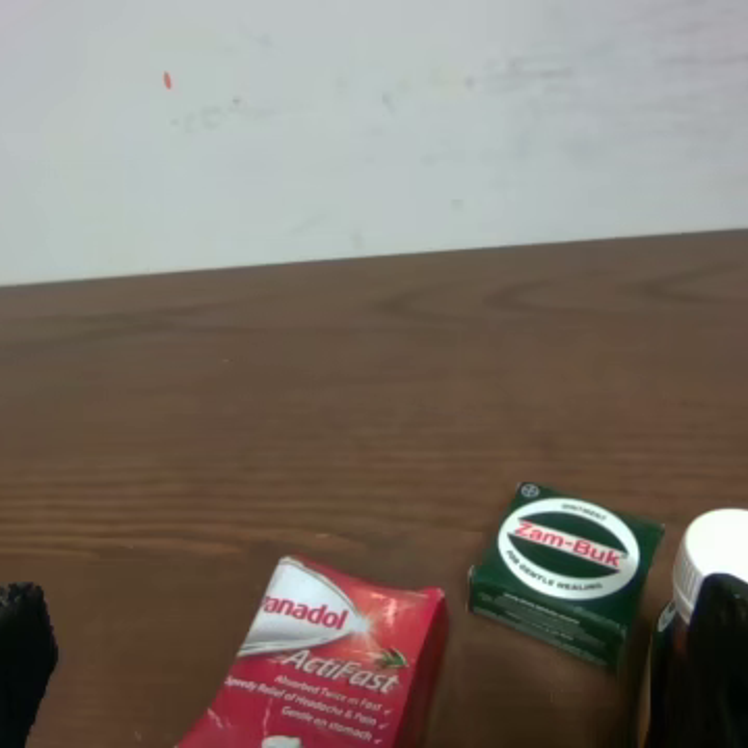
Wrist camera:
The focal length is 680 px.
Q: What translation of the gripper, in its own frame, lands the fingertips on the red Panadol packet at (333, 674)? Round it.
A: The fingertips need to go 1cm left, 12cm down and 9cm forward.
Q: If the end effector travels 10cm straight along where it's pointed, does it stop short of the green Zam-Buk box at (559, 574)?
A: Yes.
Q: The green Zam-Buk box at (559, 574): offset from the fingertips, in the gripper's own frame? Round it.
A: In the end effector's own frame, reaching the green Zam-Buk box at (559, 574) takes a move of 8cm right, 12cm down and 13cm forward.
